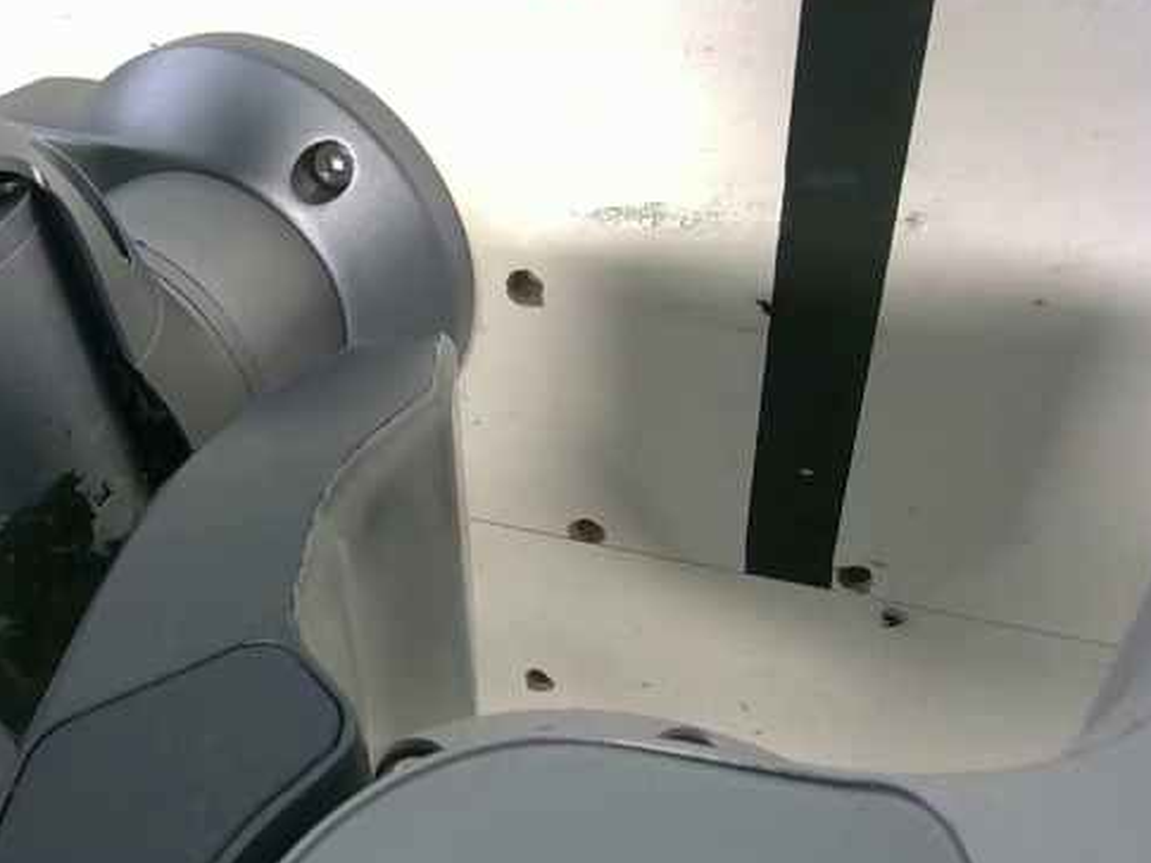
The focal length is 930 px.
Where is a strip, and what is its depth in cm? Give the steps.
Pixel: (838, 219)
Endpoints: (781, 209), (893, 229)
Apparent size = √((893 - 781)² + (229 - 209)²) = 114 px
Real size ≈ 2.0 cm
Distance from the camera = focal length × real size / apparent size = 930 × 2.0 / 114 = 16.3 cm
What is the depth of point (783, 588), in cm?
22.8
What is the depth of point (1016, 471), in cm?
18.7
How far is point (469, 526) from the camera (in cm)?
25.9
